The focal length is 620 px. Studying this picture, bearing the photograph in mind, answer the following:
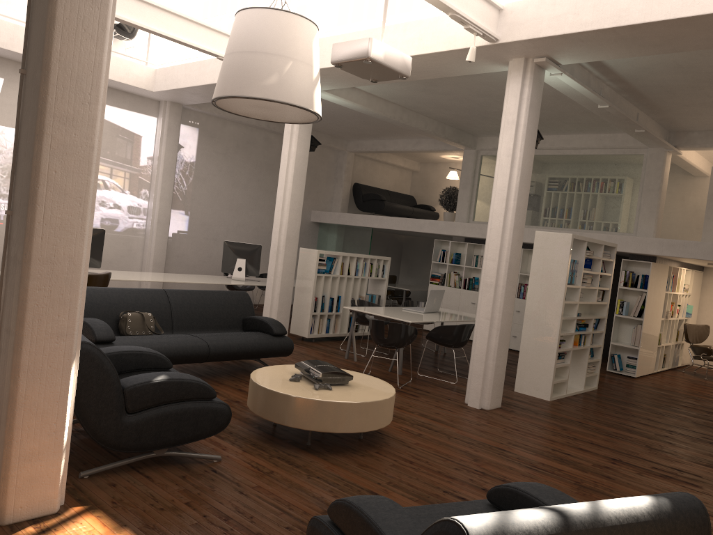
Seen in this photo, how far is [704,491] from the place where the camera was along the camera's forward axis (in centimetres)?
649

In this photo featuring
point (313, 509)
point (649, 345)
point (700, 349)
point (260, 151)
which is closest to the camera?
point (313, 509)

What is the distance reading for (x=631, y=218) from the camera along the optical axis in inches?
548

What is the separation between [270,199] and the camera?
1806 centimetres

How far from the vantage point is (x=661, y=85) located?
10.2 meters

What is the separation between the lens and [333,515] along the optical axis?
3377mm

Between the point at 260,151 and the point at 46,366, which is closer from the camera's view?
the point at 46,366

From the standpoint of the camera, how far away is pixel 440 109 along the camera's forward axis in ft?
45.2

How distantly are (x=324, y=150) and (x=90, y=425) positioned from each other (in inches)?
606

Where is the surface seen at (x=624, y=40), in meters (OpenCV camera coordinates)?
(3.28, -2.78, 7.57)

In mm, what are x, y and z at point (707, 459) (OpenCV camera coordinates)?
(4364, 2388, 7687)

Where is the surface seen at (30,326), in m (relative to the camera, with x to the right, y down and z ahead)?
(-2.15, 0.39, 4.06)

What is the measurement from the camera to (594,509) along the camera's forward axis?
2671mm

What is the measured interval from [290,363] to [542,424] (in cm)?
418

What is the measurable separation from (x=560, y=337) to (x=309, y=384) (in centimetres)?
517

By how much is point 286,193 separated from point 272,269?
151 cm

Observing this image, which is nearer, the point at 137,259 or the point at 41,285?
the point at 41,285

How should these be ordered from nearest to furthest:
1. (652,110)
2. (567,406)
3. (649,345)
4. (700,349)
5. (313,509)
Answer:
(313,509), (567,406), (652,110), (649,345), (700,349)

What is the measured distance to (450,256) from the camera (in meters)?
16.4

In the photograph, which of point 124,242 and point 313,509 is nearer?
point 313,509

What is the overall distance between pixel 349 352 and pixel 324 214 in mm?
8257

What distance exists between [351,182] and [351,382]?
1417 cm

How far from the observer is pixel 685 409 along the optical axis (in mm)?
10527
